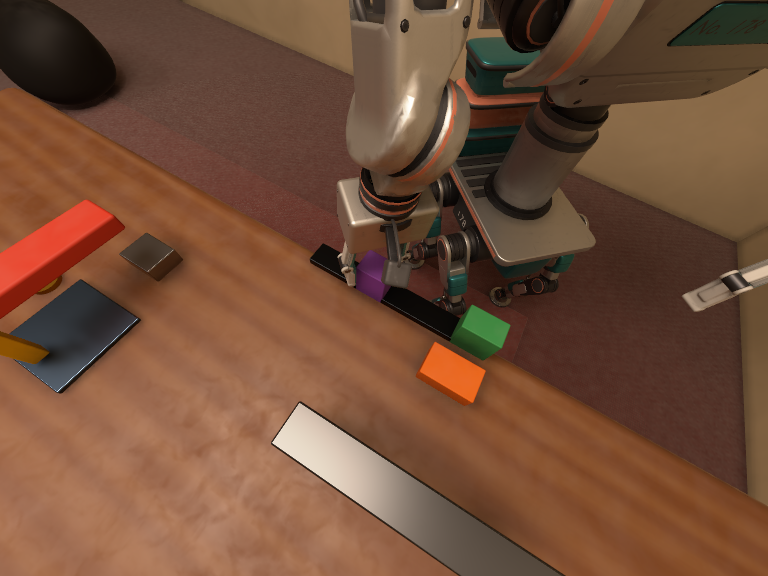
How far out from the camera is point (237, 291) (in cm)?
47.7

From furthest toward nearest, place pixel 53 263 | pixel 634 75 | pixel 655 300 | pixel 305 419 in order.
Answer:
1. pixel 655 300
2. pixel 634 75
3. pixel 53 263
4. pixel 305 419

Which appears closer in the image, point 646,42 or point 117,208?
point 646,42

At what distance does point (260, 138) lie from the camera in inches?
66.79

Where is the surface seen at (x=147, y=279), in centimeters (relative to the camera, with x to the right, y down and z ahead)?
(-36.7, -1.3, 47.2)

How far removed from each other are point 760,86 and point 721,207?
59.1 cm

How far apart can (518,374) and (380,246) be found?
0.294 metres

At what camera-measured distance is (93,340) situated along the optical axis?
0.414 m

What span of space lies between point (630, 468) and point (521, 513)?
0.562 feet

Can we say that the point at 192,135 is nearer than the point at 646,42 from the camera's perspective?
No

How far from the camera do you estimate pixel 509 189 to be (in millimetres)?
798

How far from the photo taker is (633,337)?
1332mm

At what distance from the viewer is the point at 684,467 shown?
42.0cm

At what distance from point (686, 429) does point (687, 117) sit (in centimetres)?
137.0

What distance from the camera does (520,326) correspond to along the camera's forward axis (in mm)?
1291

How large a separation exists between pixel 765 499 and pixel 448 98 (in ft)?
5.614

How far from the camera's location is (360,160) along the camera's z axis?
0.232 metres

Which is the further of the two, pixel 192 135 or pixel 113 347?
pixel 192 135

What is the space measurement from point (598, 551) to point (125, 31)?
3339mm

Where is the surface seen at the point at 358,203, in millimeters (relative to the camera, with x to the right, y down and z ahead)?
(-26, -85, 306)

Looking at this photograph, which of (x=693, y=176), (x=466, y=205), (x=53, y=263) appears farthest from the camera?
(x=693, y=176)

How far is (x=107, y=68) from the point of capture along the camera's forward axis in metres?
1.623

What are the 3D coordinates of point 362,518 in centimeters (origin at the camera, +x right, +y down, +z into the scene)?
(-2.5, 27.1, 35.8)
